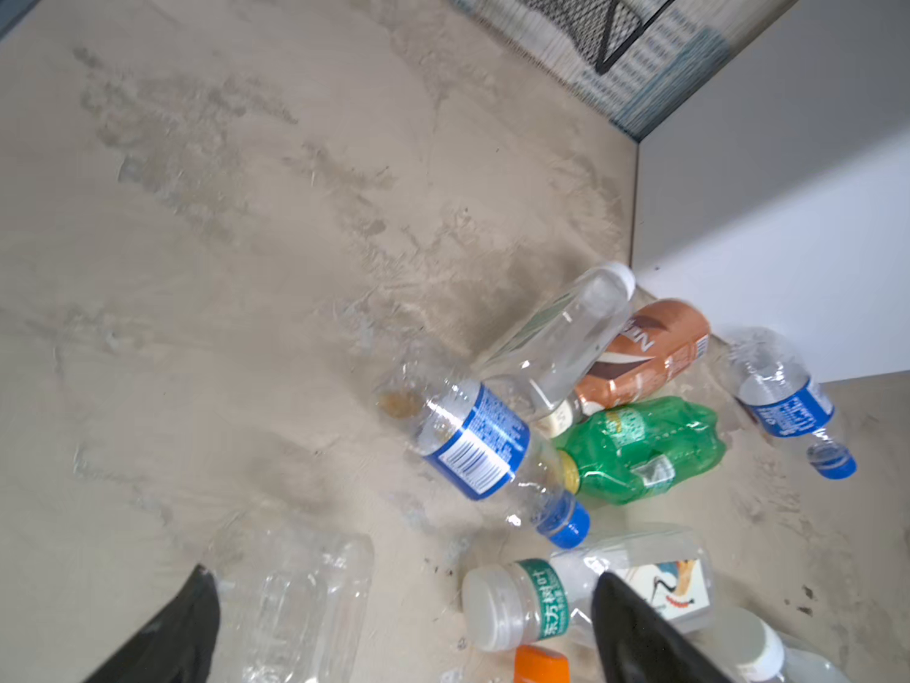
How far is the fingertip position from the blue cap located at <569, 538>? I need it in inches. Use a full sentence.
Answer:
The distance from the fingertips to the blue cap located at <569, 538> is 7.9 inches.
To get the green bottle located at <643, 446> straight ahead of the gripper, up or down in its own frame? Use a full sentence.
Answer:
In the gripper's frame, pointing straight at the green bottle located at <643, 446> requires the gripper to move down.
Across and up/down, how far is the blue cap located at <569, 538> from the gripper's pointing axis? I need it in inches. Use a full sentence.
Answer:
To line the gripper up with the blue cap located at <569, 538> in its own frame, it should move 4.1 inches right and 4.8 inches down.
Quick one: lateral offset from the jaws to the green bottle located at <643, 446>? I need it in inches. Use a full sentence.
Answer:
Taken left-right from the claw, the green bottle located at <643, 446> is located 7.3 inches right.
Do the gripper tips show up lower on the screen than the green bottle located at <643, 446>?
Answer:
Yes.
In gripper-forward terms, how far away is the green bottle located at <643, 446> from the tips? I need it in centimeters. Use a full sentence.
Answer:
The along-axis distance from the fingertips to the green bottle located at <643, 446> works out to 18.8 centimeters.
